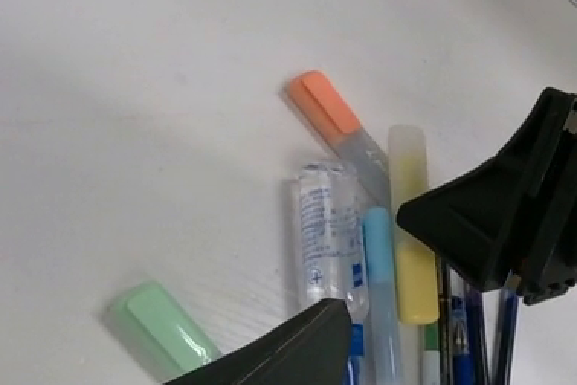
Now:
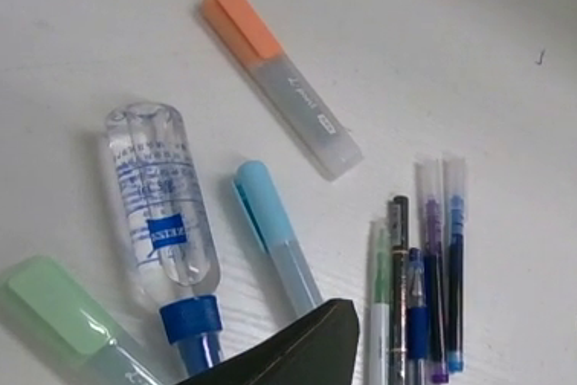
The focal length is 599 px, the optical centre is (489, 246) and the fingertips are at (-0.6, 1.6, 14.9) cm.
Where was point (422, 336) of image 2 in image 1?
[467, 384]
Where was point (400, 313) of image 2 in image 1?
[448, 360]
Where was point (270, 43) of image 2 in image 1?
[350, 120]
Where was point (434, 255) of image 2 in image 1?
[475, 305]
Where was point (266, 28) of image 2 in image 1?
[346, 106]
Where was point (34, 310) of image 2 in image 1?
[146, 328]
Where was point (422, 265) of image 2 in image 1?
[464, 313]
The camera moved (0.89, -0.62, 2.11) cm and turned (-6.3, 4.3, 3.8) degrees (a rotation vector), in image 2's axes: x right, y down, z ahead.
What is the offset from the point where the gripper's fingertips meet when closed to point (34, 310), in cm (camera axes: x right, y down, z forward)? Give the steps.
Same point in image 1: (146, 328)
Lens distortion: small
Corrected for the turn = (146, 328) rotated by (6.3, -4.3, -3.8) degrees = (92, 289)
Parallax in x = 92 - 34 = 58 px
Pixels from centre = 92 - 489 = -397 px
Depth = (focal length * move right - pixels from centre * move ahead) / parallax = (599 * 0.89 - (-397) * 2.11) / 58 = (533.11 - (-837.67)) / 58 = 1370.78 / 58 = 23.6 cm
Right of the camera: about -18.2 cm
Down from the camera: about 2.6 cm
Offset = (right, down, depth) - fingertips = (-18.2, 2.6, 23.6) - (-0.6, 1.6, 14.9) = (-17.6, 1.0, 8.7) cm
Between the fingers? no
